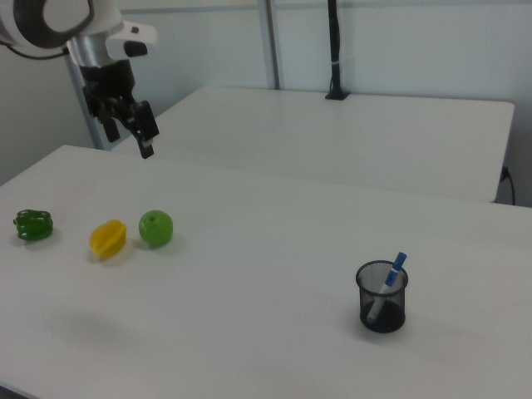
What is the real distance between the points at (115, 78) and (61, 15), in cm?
14.4
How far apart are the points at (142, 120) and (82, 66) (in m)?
0.120
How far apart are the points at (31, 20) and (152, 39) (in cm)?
17.9
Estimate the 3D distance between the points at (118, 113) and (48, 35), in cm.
19.1
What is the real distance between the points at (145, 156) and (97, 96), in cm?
12.5
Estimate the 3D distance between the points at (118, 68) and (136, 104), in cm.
5.9
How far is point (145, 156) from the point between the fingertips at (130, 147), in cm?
5.0
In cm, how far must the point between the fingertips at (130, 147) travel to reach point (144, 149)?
5.4
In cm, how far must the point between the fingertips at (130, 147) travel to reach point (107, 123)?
5.8
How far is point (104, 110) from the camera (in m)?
0.825
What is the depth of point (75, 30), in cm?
66.0
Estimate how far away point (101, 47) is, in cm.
72.4
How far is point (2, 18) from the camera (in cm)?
61.6
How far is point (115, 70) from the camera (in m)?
0.759
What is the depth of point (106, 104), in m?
0.820
